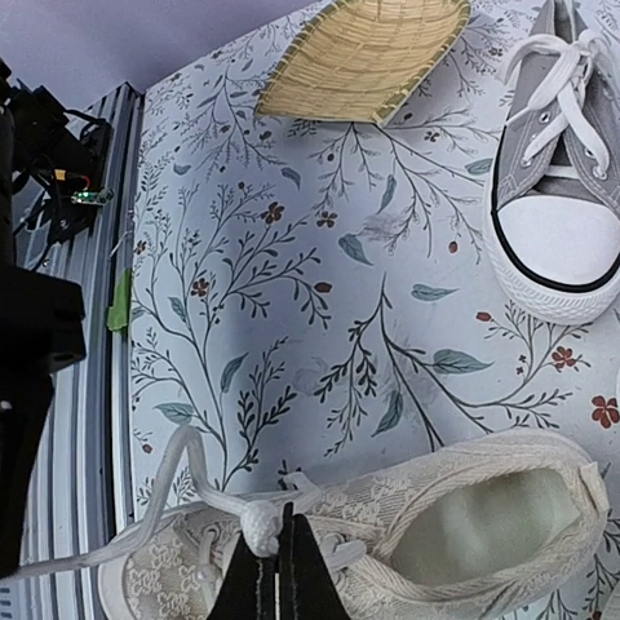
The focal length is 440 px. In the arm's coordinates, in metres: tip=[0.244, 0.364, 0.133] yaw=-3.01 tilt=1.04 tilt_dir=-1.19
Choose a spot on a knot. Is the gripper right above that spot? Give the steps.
Knot: pixel (260, 516)
Spot straight below the gripper: (344, 534)
Offset right in the image: about 0.001 m
Offset up in the image: about 0.004 m
Image right, in the arm's axes = (cos(yaw), sin(yaw)) = (cos(-3.01), sin(-3.01)) = (-0.991, -0.131)
Image up, in the arm's axes = (-sin(yaw), cos(yaw)) = (0.131, -0.991)
Move = offset right * image right + offset up * image up = 0.001 * (-0.991, -0.131) + 0.004 * (0.131, -0.991) = (0.000, -0.004) m
Target = tip + move = (0.244, 0.364) + (0.000, -0.004) = (0.244, 0.360) m
Distance to move = sqrt(0.000^2 + (-0.004)^2) = 0.004 m
Lined up (within 0.02 m)? 0.004 < 0.02, so yes
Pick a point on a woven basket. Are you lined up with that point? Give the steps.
Woven basket: pixel (363, 54)
Spot straight below the gripper: (344, 534)
Offset right in the image: about 0.053 m
Offset up in the image: about 0.390 m
Image right, in the arm's axes = (cos(yaw), sin(yaw)) = (cos(-3.01), sin(-3.01)) = (-0.991, -0.131)
Image up, in the arm's axes = (-sin(yaw), cos(yaw)) = (0.131, -0.991)
Move = offset right * image right + offset up * image up = 0.053 * (-0.991, -0.131) + 0.390 * (0.131, -0.991) = (-0.001, -0.393) m
Target = tip + move = (0.244, 0.364) + (-0.001, -0.393) = (0.243, -0.029) m
Distance to move = sqrt((-0.001)^2 + (-0.393)^2) = 0.393 m
Lined up (within 0.02 m)? 0.393 >= 0.02, so no
